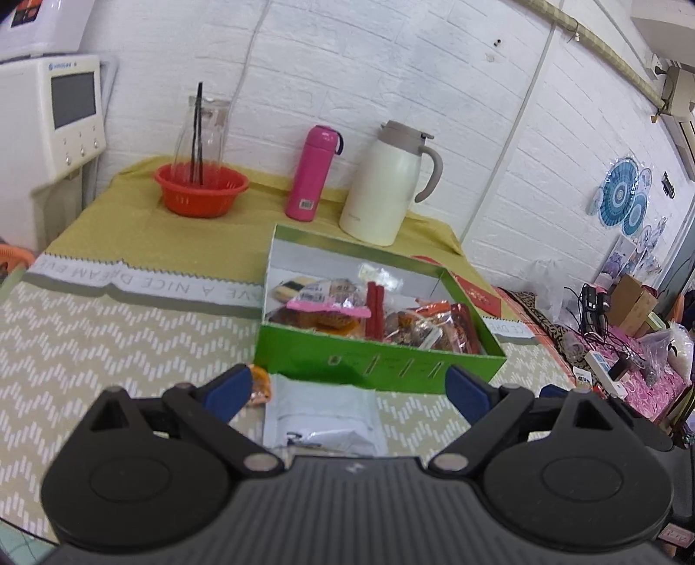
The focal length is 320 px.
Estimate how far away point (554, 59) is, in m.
0.603
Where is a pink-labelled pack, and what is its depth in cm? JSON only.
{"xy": [323, 308], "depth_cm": 30.9}
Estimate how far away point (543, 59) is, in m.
0.596
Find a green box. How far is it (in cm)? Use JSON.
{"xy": [378, 365], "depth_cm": 30.6}
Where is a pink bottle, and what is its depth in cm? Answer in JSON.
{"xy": [314, 173], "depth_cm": 60.7}
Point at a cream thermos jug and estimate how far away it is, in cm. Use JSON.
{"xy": [386, 183], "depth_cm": 61.8}
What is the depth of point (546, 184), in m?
0.841
